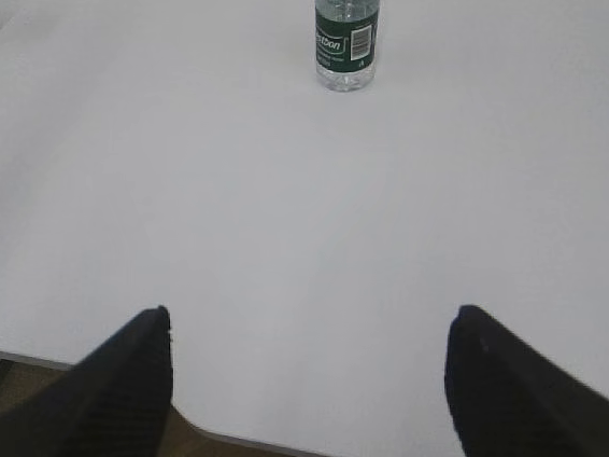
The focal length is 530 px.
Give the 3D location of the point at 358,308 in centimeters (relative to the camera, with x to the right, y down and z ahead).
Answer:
(3.9, 5.7, 38.0)

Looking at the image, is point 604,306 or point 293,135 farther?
point 293,135

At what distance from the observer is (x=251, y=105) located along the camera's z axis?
514mm

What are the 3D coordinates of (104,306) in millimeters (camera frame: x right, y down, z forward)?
(-145, 56, 388)

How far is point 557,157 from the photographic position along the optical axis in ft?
1.505

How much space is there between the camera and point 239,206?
439 millimetres

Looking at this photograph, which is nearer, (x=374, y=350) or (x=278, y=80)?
(x=374, y=350)

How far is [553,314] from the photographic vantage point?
1.219 ft

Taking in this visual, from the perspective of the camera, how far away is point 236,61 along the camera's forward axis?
0.555 metres

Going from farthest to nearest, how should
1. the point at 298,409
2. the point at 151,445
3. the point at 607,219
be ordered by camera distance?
the point at 607,219, the point at 298,409, the point at 151,445

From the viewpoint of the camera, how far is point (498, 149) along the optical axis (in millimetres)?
467

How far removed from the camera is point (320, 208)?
43.5 cm

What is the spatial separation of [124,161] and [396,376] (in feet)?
0.980

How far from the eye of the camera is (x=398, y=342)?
0.364 m

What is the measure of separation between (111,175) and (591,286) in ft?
1.295

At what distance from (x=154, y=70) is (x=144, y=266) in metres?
0.242

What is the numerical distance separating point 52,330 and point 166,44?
33.6 centimetres
